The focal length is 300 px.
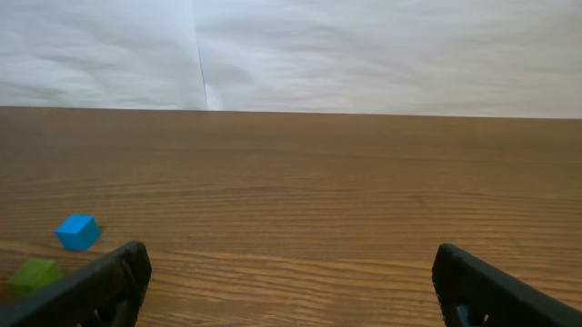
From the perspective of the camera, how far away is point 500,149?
50.3 centimetres

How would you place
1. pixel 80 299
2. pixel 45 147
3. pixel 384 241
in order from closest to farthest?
pixel 80 299 → pixel 384 241 → pixel 45 147

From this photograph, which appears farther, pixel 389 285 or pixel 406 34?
pixel 406 34

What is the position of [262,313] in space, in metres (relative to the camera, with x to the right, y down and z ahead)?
(-0.024, 0.131, 0.263)

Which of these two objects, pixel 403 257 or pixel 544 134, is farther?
pixel 544 134

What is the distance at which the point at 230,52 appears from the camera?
1.900ft

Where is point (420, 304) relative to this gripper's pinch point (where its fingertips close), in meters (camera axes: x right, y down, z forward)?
(0.119, 0.095, 0.170)

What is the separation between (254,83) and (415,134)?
33.0 cm

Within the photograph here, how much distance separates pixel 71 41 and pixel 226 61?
1.041ft

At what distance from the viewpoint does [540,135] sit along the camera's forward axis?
54.3cm

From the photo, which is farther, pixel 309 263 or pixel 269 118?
pixel 269 118

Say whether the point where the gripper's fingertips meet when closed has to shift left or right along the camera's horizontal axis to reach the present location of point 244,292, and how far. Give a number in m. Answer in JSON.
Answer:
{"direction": "left", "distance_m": 0.043}

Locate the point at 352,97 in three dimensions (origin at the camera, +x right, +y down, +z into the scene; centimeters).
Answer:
(12.9, -14.2, 61.1)

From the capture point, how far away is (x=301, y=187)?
1.372 ft

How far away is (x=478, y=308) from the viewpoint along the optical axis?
0.248 ft

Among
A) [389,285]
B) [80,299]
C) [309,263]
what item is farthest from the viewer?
[309,263]

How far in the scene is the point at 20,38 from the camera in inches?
23.59

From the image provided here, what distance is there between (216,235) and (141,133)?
328 mm

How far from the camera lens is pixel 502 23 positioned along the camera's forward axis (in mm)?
510

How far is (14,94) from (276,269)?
2.495ft

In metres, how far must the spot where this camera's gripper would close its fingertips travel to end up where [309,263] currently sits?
0.222

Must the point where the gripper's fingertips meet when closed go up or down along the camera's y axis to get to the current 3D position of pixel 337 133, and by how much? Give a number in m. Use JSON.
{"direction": "up", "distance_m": 0.091}

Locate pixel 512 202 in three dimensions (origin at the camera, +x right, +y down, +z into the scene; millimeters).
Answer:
(293, 47, 388)

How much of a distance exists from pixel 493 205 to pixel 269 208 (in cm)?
29.0

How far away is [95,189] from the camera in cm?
41.6

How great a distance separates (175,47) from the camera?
1.913ft

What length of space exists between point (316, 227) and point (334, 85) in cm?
34.5
